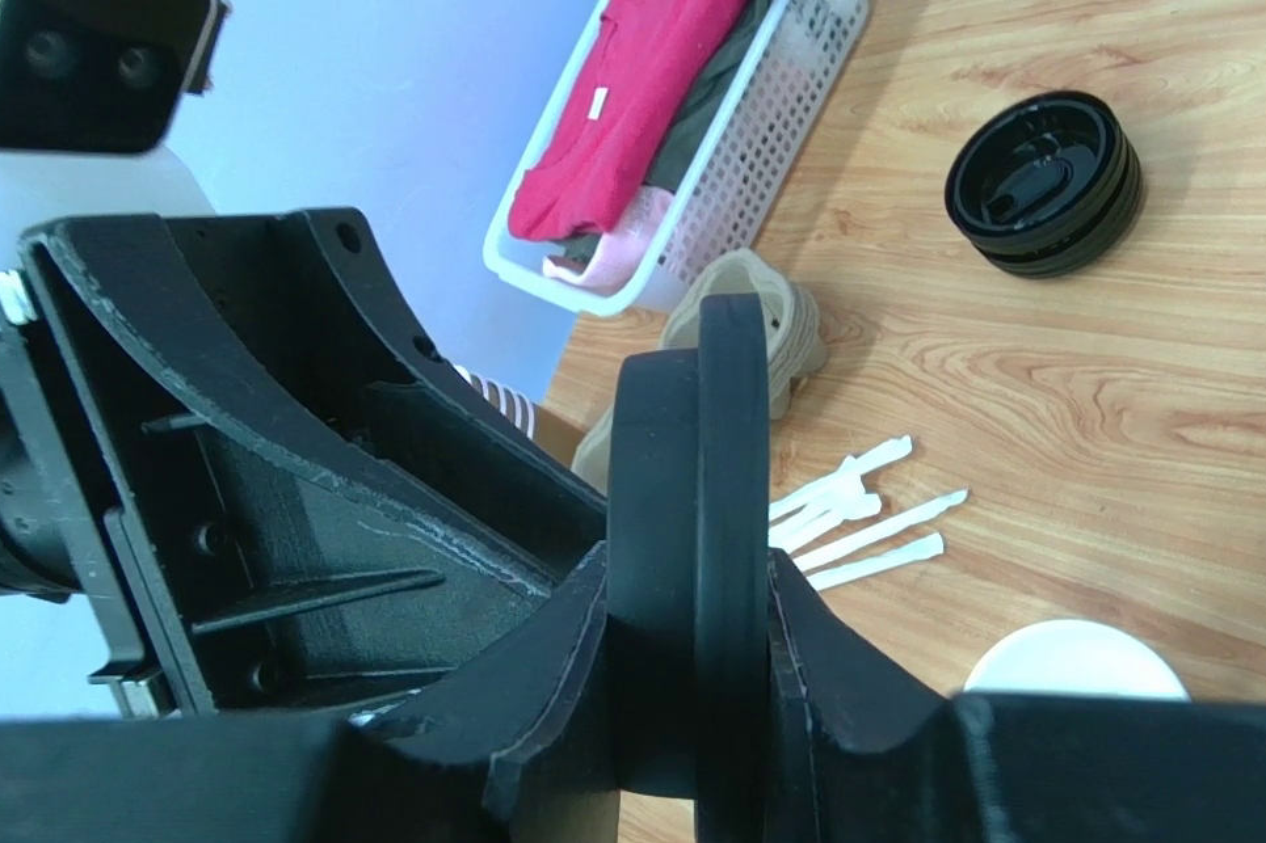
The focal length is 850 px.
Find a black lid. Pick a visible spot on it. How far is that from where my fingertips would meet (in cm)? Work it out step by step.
Where the fingertips would meet: at (683, 566), depth ≈ 14.9 cm
Black lid: at (1044, 178), depth ≈ 44.6 cm
Ahead = object depth - fingertip depth = 44.6 - 14.9 = 29.7 cm
Right of the fingertips ≈ 19.0 cm
Down from the fingertips ≈ -17.1 cm
Distance = √(ahead² + right² + down²) = √(29.7² + 19.0² + (-17.1)²) = 39.2 cm
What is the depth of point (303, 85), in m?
0.685
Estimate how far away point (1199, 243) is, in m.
0.421
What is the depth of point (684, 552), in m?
0.107
